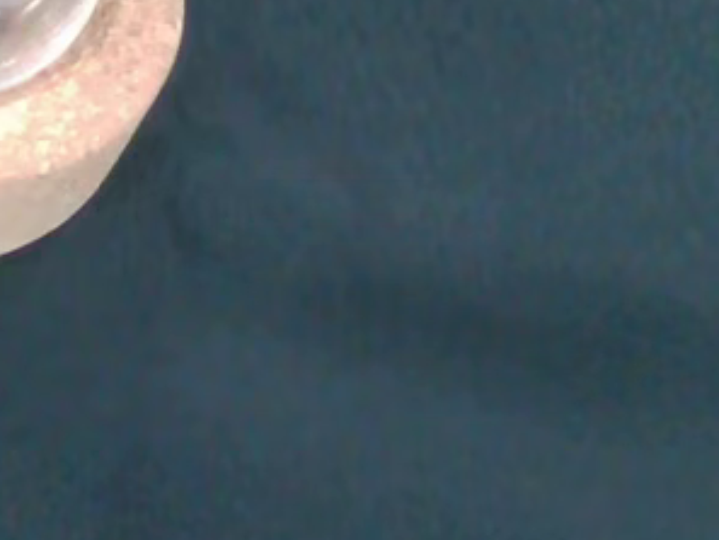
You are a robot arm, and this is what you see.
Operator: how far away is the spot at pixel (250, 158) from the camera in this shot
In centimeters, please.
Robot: ~25.5 cm
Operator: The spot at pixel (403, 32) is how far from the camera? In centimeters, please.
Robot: ~28.2 cm
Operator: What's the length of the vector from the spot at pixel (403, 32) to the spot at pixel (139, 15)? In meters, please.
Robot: ~0.075 m
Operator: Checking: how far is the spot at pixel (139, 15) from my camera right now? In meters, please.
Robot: ~0.220 m
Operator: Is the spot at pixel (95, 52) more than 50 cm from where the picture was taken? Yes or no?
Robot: no
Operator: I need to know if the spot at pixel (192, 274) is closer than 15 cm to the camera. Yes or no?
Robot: no
